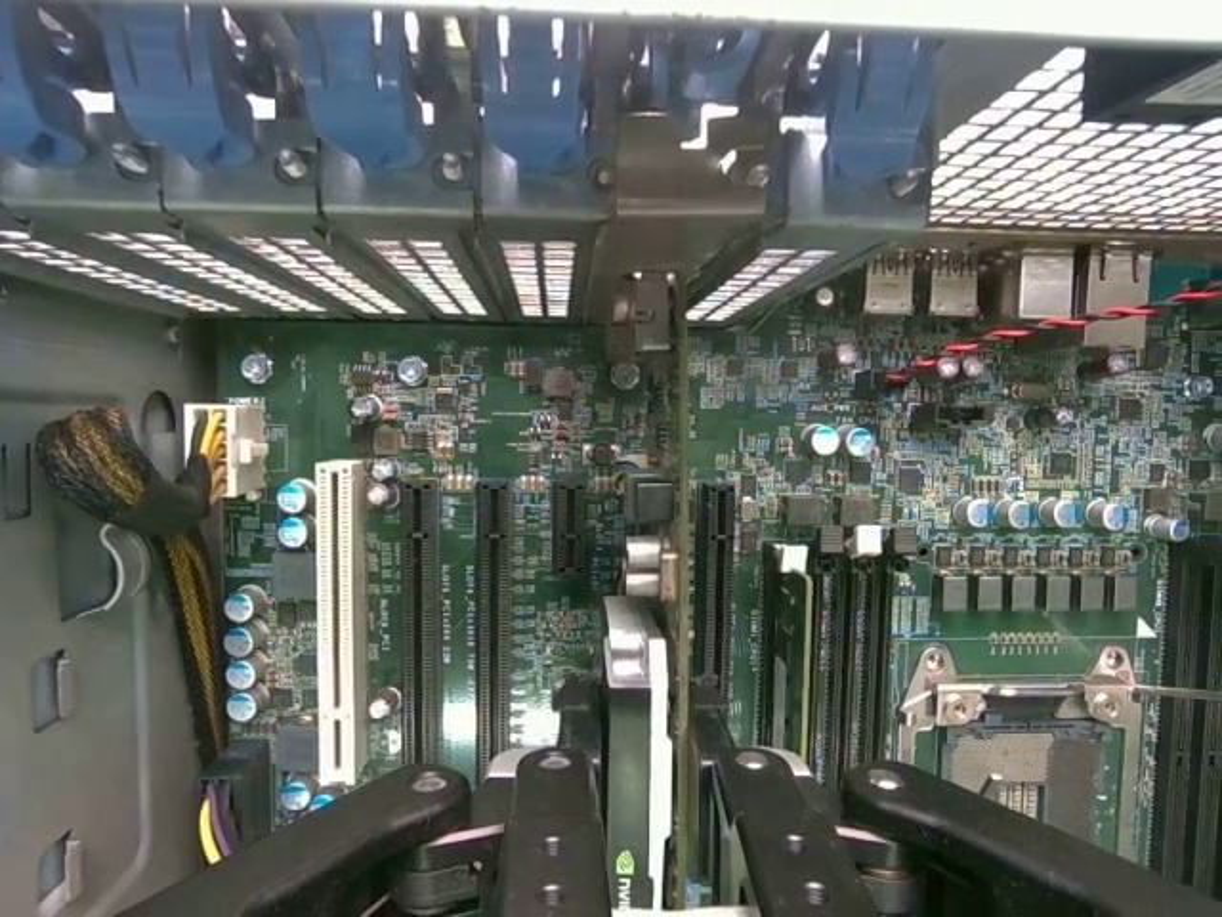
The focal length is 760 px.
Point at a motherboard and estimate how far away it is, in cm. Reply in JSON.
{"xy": [927, 553], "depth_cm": 21.8}
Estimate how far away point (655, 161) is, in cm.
9.9
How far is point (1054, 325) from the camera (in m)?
0.184
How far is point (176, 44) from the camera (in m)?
0.081
